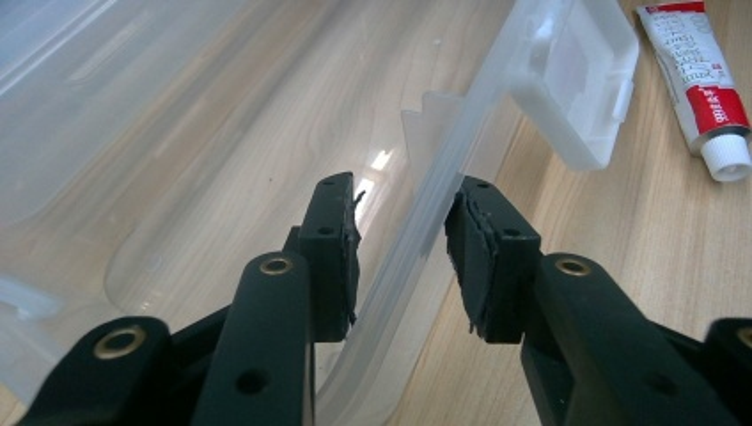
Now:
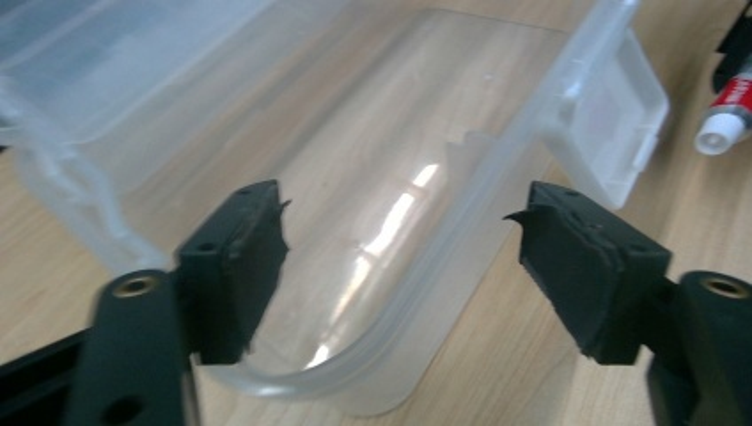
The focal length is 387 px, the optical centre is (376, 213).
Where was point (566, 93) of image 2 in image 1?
[537, 34]
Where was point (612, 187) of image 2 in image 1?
[594, 144]
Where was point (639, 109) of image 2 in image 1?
[608, 54]
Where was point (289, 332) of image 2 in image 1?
hidden
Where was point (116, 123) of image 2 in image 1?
[14, 138]
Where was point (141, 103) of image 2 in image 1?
[43, 112]
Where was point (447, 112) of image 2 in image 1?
[398, 84]
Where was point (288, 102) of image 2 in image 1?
[218, 92]
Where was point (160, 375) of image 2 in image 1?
on the gripper
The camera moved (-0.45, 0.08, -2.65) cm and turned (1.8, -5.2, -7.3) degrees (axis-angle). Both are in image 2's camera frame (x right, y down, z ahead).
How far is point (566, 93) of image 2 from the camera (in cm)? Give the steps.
Match in image 1: (537, 34)
Lens distortion: small
With the camera's turn undone = (537, 34) rotated by (-1.8, 5.2, 7.3) degrees = (599, 65)
Disparity in x = 599 - 566 = 33 px
Pixels from centre = 599 - 376 = 223 px
Depth = (focal length * move right - pixels from centre * move ahead) / disparity = (387 * (-0.45) - 223 * (-2.65)) / 33 = (-174.15 - (-590.95)) / 33 = 416.8 / 33 = 12.6 cm
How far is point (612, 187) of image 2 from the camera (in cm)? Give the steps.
Match in image 1: (594, 144)
Lens distortion: small
With the camera's turn undone = (594, 144) rotated by (-1.8, 5.2, 7.3) degrees = (649, 185)
Disparity in x = 649 - 612 = 37 px
Pixels from centre = 649 - 376 = 273 px
Depth = (focal length * move right - pixels from centre * move ahead) / disparity = (387 * (-0.45) - 273 * (-2.65)) / 37 = (-174.15 - (-723.45)) / 37 = 549.3 / 37 = 14.8 cm
